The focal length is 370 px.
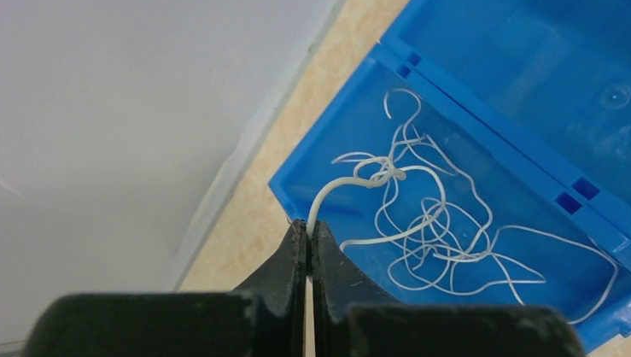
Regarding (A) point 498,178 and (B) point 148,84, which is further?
(B) point 148,84

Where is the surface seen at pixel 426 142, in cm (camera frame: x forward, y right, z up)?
(35.4, 10.6, 3.5)

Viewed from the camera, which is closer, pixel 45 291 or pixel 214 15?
pixel 214 15

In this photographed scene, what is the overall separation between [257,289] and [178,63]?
1.282 feet

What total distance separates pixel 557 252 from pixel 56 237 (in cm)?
52.8

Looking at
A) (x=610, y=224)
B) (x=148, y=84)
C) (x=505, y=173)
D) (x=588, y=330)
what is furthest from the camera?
(x=148, y=84)

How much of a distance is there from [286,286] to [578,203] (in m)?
0.18

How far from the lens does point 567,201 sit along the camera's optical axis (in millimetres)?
194

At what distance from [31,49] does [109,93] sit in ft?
0.25

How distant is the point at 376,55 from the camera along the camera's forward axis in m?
0.28

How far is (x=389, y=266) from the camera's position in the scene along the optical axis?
1.080 ft

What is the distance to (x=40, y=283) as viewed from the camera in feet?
1.52

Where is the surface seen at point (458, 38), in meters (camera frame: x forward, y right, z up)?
(0.308, 0.120, 0.117)

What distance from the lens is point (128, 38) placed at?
36.6 centimetres

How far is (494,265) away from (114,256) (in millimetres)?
482

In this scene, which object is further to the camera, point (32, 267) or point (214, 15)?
point (32, 267)

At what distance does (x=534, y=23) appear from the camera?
31.7 cm

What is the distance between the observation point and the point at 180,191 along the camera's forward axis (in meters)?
0.52

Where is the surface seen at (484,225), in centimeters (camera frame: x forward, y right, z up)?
(31.5, 14.4, -4.0)

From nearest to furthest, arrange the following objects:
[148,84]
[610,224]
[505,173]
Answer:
[610,224], [505,173], [148,84]

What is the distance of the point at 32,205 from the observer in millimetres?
403

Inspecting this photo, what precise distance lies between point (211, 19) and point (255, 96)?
0.12 metres

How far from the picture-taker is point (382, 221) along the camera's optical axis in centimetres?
37.1
